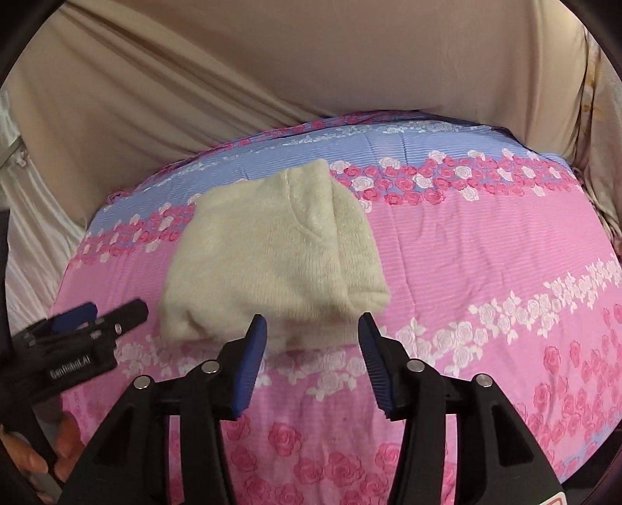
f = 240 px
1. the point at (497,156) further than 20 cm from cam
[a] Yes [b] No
a
